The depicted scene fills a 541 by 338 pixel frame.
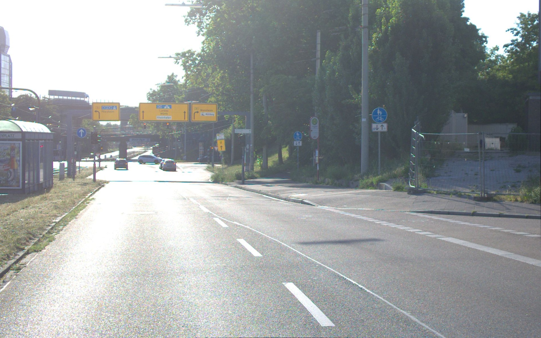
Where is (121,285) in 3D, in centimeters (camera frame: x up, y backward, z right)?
(-142, -1151, -176)

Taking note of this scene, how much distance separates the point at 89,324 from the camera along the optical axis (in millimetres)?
8759

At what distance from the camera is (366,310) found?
9383mm

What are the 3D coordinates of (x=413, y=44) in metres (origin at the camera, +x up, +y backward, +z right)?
(5.58, -44.76, 6.72)

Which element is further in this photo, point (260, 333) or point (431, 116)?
point (431, 116)

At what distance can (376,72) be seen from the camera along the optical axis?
4336 cm

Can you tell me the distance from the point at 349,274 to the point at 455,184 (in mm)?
21776

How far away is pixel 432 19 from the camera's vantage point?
43.5m

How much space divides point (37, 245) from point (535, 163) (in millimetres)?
26744

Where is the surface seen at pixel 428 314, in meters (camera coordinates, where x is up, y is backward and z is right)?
(-1.39, -9.09, 1.51)

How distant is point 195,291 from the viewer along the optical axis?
10.8 meters

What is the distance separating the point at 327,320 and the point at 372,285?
2.40m

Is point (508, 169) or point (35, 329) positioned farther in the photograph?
point (508, 169)

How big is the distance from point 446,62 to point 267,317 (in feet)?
119

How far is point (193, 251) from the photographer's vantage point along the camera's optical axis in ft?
49.8

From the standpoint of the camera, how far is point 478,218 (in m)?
22.9

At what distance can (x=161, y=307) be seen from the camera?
9703mm

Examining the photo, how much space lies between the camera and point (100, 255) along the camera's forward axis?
48.3 ft

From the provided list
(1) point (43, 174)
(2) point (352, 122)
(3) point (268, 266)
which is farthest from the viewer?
(2) point (352, 122)

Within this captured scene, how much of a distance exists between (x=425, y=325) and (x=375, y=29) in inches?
1406

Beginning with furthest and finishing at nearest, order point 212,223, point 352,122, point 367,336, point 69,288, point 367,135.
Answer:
1. point 352,122
2. point 367,135
3. point 212,223
4. point 69,288
5. point 367,336

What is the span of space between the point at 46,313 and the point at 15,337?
1.18 meters

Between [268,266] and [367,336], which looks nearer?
[367,336]
